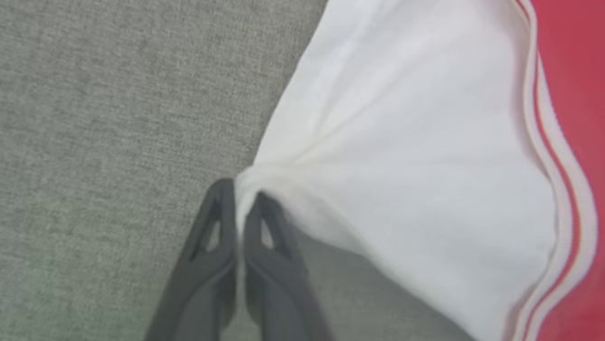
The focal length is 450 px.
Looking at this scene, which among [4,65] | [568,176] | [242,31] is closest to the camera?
[4,65]

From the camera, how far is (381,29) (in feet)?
0.531

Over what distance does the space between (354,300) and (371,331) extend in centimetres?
1.1

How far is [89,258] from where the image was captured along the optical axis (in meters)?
0.123

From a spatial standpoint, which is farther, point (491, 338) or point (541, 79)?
point (541, 79)

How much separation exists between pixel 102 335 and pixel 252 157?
68mm

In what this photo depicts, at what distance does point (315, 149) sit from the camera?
141 mm

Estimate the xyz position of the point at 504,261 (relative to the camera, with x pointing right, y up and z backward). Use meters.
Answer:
(0.069, -0.031, -0.161)

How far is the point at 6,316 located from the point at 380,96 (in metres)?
0.132

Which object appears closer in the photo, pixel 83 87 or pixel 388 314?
pixel 83 87

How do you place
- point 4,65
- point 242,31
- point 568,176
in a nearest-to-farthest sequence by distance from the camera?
point 4,65
point 242,31
point 568,176

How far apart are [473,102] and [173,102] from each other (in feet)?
0.355

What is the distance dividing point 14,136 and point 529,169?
0.571 feet

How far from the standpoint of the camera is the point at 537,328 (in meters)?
0.164

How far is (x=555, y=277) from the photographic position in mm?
166

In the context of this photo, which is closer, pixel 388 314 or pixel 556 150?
pixel 388 314

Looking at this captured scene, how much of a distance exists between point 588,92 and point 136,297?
0.191 meters

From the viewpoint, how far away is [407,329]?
0.153m

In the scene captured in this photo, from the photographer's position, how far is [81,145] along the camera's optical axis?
12.7 cm

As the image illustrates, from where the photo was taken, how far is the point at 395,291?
155 mm

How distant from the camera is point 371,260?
14.7 cm

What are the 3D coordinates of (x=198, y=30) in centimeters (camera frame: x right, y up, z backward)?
(-3.5, 4.7, -14.6)

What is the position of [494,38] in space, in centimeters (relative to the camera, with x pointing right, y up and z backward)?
(7.4, 5.2, -17.9)
